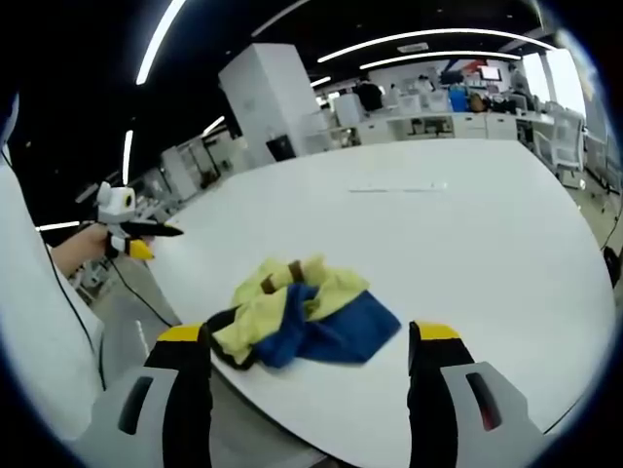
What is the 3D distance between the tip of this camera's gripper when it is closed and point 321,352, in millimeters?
145

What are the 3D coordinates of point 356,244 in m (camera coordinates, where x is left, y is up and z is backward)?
(-0.097, -0.020, -0.402)

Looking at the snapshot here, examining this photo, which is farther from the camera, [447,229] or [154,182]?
[154,182]

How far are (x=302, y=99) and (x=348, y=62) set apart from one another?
4150 millimetres

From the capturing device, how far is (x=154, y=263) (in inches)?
30.24

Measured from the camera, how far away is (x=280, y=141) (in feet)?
8.834

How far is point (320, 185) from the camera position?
30.01 inches

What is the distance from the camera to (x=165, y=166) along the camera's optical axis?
4.898 meters

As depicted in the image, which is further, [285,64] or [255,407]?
[285,64]

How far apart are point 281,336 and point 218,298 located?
22.4cm

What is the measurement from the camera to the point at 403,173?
605 millimetres

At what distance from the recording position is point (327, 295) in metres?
0.308

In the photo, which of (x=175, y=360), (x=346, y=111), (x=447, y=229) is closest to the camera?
(x=175, y=360)

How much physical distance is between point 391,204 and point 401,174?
0.203 meters

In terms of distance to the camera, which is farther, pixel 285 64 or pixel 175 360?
pixel 285 64

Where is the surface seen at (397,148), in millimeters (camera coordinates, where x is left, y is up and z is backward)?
(-426, 407, -858)

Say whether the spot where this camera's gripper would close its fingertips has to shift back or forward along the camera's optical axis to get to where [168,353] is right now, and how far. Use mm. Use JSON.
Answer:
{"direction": "back", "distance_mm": 60}

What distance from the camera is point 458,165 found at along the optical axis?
0.522 meters

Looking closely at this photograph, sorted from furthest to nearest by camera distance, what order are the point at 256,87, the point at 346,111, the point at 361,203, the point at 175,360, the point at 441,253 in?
the point at 256,87, the point at 346,111, the point at 361,203, the point at 441,253, the point at 175,360

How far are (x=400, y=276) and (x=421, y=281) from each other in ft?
0.114

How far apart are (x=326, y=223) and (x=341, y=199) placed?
0.418ft

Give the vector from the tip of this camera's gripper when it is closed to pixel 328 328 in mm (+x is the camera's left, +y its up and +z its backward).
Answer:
(-16, -67, -123)

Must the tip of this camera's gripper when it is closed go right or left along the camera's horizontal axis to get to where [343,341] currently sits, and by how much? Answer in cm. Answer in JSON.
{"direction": "right", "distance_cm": 3.3}

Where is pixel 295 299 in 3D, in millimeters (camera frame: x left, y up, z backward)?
(17, -91, -277)

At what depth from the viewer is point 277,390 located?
0.677 feet

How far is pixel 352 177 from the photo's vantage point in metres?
0.713

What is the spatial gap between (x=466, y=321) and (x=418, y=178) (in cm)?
46.3
